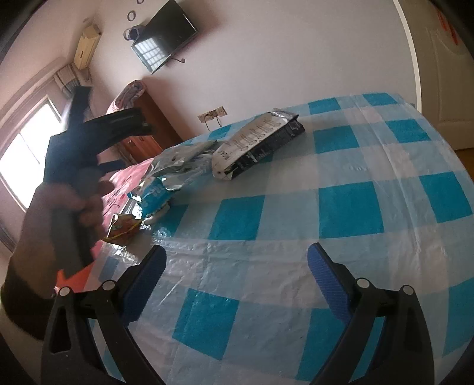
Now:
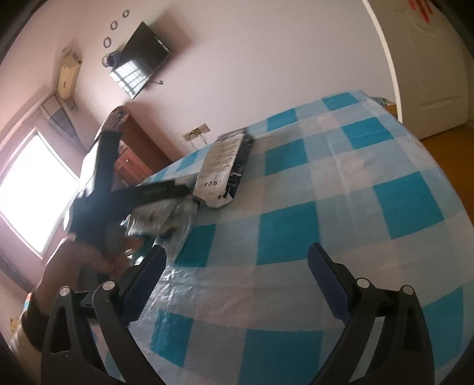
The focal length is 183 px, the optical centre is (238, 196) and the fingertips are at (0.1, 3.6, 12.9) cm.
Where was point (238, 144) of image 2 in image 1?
[284, 120]
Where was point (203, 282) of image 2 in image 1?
[253, 258]
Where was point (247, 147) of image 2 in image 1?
[291, 125]
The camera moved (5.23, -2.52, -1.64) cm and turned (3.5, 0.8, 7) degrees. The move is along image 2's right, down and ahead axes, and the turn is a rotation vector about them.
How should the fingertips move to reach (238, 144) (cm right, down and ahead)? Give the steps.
Same point in image 1: (284, 120)
Lens distortion: too large to triangulate
Depth by eye ≈ 25.6 cm
Right of the camera ≈ 0.0 cm
Down from the camera ≈ -7.5 cm
From the fingertips = (right, down, depth) - fingertips = (0.0, -7.5, 25.6) - (0.1, 3.6, 12.9) = (-0.1, -11.1, 12.7) cm
Would closing now pinch that exact spot? no
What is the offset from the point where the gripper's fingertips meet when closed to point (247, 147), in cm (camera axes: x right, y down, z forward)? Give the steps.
Same point in image 1: (291, 125)
Lens distortion: too large to triangulate
Depth by eye ≈ 26.9 cm
Right of the camera = (x - centre x) × depth / focal length = (247 - 238) × 26.9 / 183 = 1.3 cm
Down from the camera = (y - centre y) × depth / focal length = (147 - 196) × 26.9 / 183 = -7.2 cm
From the fingertips = (right, down, depth) - fingertips = (1.3, -7.2, 26.9) - (0.1, 3.6, 12.9) = (1.2, -10.8, 14.0) cm
Would closing now pinch that exact spot? no
